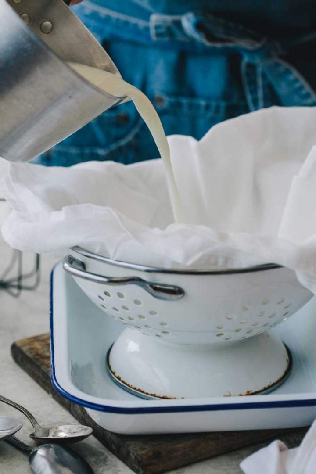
spatial distance the colander metal rim @ column 174, row 270 to the colander pedestal base @ column 198, row 367 - 5.5 inches
the white colander z distance from camera - 35.5 inches
spatial distance the colander handle @ column 113, row 280 to the white colander @ column 192, row 326 - 3.5 inches
the point at column 51, row 21 → the spoon bowl @ column 62, row 433 length - 15.1 inches
viewer distance to the colander pedestal base - 37.8 inches
camera-to-point at column 44, row 12 distance - 38.2 inches
